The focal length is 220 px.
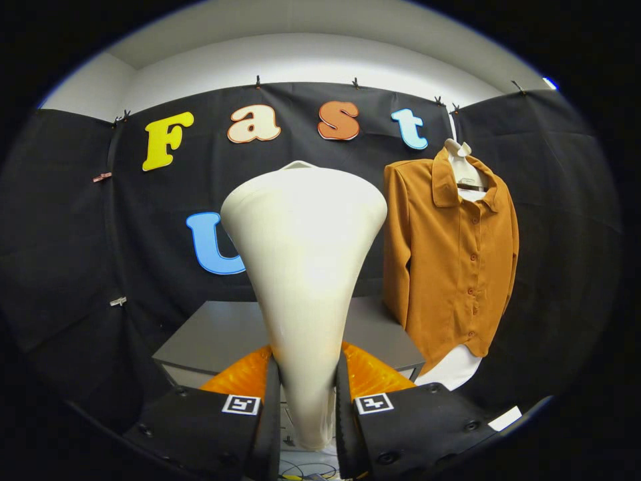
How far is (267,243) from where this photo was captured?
0.101 metres

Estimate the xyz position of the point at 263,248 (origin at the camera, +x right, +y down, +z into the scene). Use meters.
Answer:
(-0.027, 0.004, 0.101)

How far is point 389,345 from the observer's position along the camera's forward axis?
36.8 centimetres

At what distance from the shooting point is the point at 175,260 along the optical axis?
0.840 metres

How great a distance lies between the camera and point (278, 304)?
0.099 m

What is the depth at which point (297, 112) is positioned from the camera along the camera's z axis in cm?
86.8

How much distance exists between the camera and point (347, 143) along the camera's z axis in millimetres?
939

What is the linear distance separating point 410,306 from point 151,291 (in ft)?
3.692

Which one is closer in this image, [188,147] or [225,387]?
[225,387]

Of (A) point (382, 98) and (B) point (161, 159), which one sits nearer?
(B) point (161, 159)

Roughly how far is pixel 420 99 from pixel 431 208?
1.149 metres

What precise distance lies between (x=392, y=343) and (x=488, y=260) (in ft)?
1.136

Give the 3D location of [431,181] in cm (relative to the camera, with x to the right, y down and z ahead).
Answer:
(24.7, -15.3, 42.8)

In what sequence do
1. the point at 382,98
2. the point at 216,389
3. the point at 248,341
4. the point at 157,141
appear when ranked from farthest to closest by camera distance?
the point at 382,98 > the point at 157,141 > the point at 248,341 > the point at 216,389

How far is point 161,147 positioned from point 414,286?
1185 mm

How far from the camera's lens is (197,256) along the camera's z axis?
86.1 cm

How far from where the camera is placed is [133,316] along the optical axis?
2.554 ft
